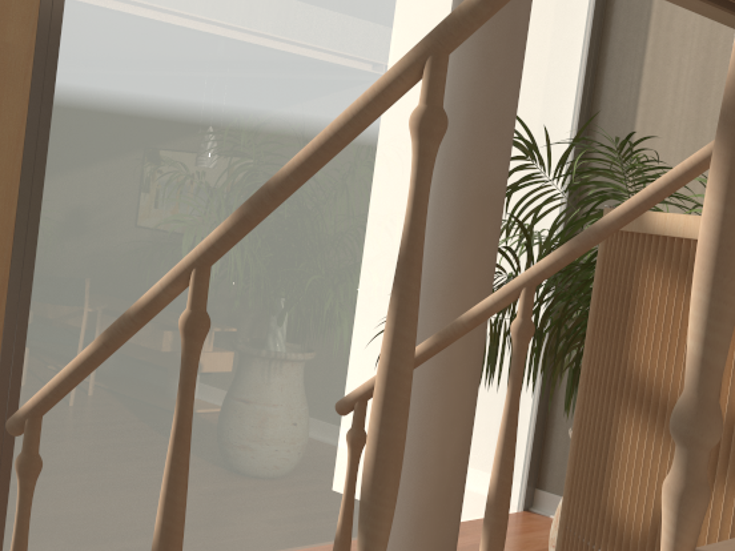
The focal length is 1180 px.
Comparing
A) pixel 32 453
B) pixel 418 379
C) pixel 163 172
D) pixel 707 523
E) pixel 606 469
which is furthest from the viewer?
pixel 163 172

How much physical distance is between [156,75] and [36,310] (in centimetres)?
99

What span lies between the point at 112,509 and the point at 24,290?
0.99m

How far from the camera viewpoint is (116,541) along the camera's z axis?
14.9 ft

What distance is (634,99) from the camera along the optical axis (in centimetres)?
644

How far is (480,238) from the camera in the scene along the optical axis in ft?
9.89

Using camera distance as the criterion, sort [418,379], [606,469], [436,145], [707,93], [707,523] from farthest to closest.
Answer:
1. [707,93]
2. [418,379]
3. [606,469]
4. [707,523]
5. [436,145]

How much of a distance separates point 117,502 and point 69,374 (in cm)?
259

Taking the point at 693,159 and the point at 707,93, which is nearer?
the point at 693,159

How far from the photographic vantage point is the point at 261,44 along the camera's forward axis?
475 centimetres

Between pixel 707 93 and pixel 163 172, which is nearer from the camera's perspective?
pixel 163 172

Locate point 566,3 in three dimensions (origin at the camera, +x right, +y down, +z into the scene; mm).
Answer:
(1039, -1432, 6323)

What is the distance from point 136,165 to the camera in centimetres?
436

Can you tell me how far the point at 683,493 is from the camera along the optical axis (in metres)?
1.31

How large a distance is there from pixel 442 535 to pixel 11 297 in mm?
1810

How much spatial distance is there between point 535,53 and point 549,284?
148cm

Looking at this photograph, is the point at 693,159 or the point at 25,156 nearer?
the point at 693,159

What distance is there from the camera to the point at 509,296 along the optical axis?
8.47ft

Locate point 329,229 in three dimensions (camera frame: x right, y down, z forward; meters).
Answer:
(-0.17, -0.20, 5.20)

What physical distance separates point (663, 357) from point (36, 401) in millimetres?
1340

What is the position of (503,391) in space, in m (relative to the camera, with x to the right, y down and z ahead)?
(0.72, 0.62, 6.39)

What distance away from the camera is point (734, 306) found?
1.30 metres

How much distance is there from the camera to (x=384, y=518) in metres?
1.59
